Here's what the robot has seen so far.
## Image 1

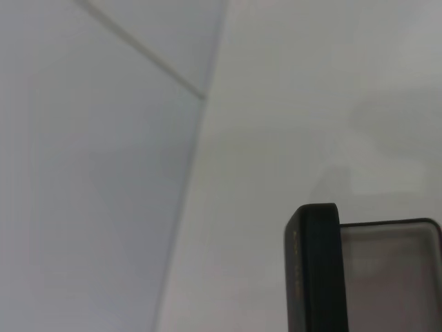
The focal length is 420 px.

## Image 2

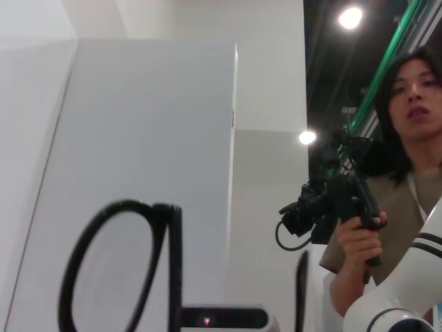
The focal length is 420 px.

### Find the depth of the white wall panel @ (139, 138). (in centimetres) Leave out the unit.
87.6

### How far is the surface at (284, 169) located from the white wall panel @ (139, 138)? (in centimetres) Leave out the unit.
129.1

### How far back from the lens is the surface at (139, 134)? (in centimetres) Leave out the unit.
88.1

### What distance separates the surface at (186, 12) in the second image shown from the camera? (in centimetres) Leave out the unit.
249.8

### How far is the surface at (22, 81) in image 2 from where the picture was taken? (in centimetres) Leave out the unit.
76.4

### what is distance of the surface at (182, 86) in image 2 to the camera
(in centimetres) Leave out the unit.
93.2

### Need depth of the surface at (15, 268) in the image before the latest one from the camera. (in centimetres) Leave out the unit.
30.7

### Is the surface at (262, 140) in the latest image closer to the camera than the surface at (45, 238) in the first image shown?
nope

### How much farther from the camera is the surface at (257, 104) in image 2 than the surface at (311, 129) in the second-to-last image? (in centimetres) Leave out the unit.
184.6

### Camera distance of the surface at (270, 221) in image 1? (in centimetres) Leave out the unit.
37.5

